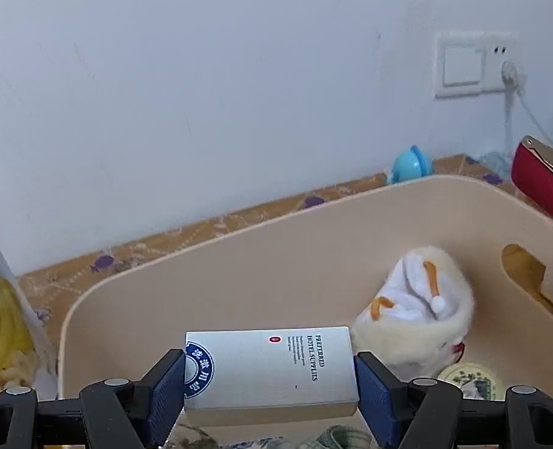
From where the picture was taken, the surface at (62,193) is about 44.9 cm away.
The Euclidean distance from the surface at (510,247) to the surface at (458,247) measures 4.5 cm.
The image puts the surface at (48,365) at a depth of 32.4 cm.
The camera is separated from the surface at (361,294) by 34.3 cm.
